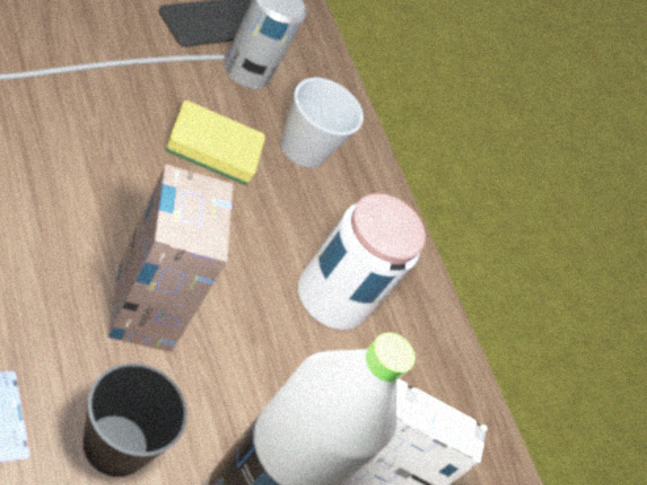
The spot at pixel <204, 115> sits 1.137 meters from the camera.
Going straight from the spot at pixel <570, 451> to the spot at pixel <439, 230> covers 0.629 meters.
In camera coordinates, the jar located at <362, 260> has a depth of 0.973 meters.
